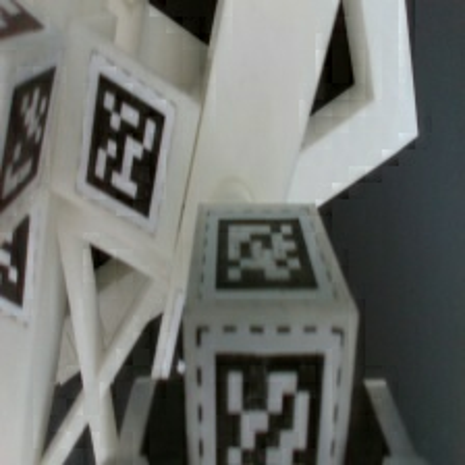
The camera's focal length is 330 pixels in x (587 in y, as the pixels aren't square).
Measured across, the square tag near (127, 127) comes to 25 mm.
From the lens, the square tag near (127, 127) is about 102 mm away.
